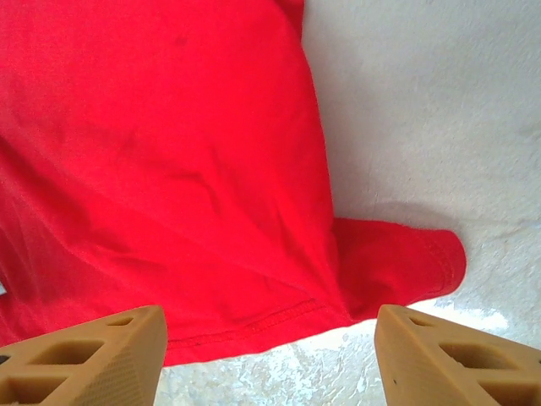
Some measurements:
Which is farther from the spot the photo was taken from, the stitched hem at (254, 326) or the surface at (494, 345)? Return JSON. Answer: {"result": "stitched hem at (254, 326)"}
What is the depth value of the surface at (427, 162), in m? Return JSON. Answer: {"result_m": 0.16}
Would the surface at (187, 292) be farther from the viewpoint than the surface at (433, 372)? Return JSON. Answer: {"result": true}
hey which is further back, the surface at (319, 183) or the surface at (251, 394)
Return JSON. Answer: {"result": "surface at (251, 394)"}
distance from camera to the surface at (444, 25), in m? Return JSON. Answer: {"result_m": 0.15}
So how far is the surface at (427, 162) from the stitched hem at (254, 326), in m? Return JSON. Answer: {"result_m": 0.14}
